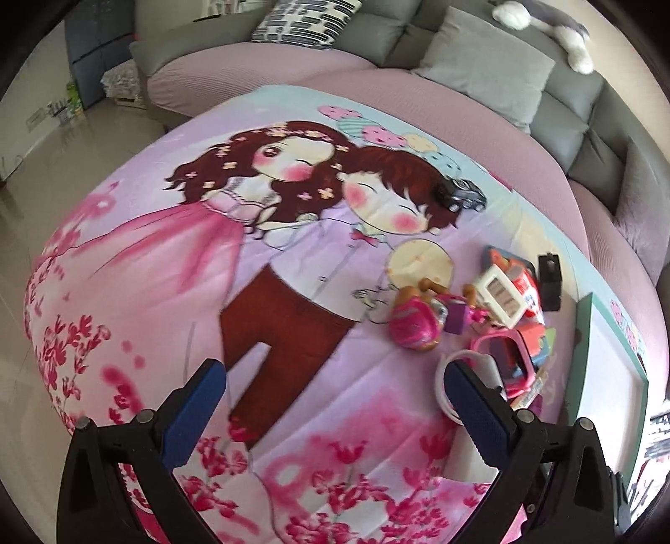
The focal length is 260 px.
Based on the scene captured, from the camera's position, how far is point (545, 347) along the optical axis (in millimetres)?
182

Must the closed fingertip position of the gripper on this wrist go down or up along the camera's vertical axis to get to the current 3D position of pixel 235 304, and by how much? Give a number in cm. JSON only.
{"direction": "up", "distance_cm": 2.3}

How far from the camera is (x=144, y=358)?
0.470 feet

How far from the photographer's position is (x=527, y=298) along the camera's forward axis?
19.1 centimetres

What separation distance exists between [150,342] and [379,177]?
26.4 cm

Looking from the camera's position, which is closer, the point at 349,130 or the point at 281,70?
the point at 349,130

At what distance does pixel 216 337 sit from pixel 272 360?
43 mm

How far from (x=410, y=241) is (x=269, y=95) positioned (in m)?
0.351

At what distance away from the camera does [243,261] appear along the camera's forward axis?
0.629 ft

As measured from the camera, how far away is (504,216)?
10.68 inches

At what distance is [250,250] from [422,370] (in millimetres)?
162

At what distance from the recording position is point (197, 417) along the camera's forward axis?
0.252 ft

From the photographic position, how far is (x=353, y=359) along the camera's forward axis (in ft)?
0.564

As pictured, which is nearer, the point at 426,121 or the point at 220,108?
the point at 220,108

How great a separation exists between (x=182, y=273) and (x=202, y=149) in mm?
171

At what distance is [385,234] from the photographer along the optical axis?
0.229 m

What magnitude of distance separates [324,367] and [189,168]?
0.251m

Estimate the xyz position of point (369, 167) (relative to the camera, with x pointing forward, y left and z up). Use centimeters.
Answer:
(26.1, -4.0, 13.4)

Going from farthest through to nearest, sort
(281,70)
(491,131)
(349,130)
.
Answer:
(281,70) → (491,131) → (349,130)

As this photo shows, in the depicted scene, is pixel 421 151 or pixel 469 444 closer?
pixel 469 444

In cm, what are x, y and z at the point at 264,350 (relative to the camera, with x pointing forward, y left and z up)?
(16.6, 4.7, -4.2)

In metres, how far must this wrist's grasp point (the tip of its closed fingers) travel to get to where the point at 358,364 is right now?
0.047

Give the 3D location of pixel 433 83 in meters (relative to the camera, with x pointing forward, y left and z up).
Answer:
(0.523, -0.285, 0.589)

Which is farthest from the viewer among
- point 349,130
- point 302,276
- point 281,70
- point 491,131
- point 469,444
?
point 281,70

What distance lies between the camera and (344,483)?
0.131 m

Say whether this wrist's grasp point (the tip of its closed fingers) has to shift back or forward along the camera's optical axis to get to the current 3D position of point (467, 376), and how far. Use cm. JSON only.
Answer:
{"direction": "back", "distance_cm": 4.1}

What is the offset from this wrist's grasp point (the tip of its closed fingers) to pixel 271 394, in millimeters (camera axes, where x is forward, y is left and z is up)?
(23, 40, -34)
